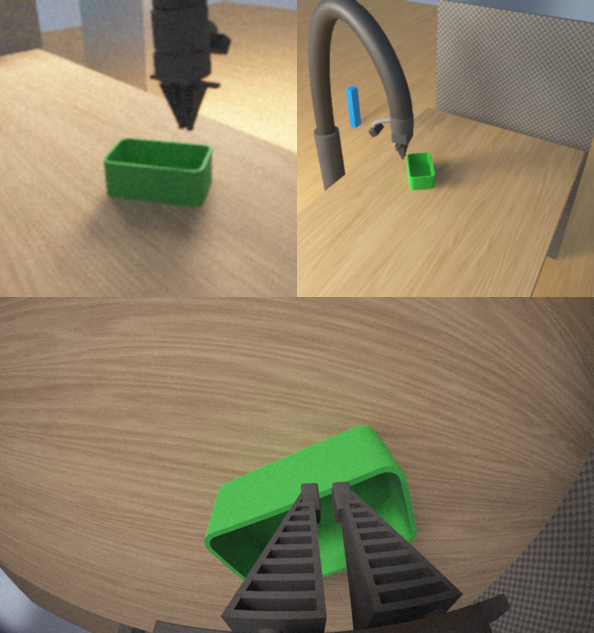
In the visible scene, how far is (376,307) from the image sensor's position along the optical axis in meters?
0.120

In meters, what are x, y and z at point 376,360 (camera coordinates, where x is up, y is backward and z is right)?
(0.063, -0.137, 0.048)

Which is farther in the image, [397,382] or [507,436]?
[507,436]

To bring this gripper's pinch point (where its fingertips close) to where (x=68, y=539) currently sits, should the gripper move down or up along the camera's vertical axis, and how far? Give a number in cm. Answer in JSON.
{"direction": "down", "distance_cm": 8.5}

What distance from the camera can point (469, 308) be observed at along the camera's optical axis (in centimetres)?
11.6

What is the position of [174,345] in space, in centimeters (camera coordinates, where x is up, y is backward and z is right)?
(7.0, -12.5, -7.2)

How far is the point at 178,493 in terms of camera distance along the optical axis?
0.185m

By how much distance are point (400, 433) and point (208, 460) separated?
136mm

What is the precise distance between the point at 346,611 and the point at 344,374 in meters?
0.322

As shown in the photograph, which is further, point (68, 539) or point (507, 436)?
point (68, 539)

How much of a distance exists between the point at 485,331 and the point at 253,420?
0.173 metres

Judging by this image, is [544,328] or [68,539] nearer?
[544,328]

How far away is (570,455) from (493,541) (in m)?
0.162

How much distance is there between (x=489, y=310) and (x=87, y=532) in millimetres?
426

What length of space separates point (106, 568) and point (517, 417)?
0.492 m

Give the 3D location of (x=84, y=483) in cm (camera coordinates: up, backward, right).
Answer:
(-1.6, -17.5, -19.7)

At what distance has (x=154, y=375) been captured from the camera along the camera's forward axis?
134 millimetres

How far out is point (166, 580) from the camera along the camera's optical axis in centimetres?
25.9

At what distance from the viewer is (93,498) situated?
0.607 ft

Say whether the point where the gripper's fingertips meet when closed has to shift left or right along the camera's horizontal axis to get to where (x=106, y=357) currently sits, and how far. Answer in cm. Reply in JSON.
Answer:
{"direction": "left", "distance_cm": 13.7}

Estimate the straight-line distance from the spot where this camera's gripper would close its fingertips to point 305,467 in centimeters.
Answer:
4.3

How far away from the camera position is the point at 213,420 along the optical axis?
6.06 inches

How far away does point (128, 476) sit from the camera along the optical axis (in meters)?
0.174

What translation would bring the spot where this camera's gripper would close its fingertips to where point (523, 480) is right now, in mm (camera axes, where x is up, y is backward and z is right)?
(-7, -94, 242)

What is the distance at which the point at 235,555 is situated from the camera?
17.1 cm
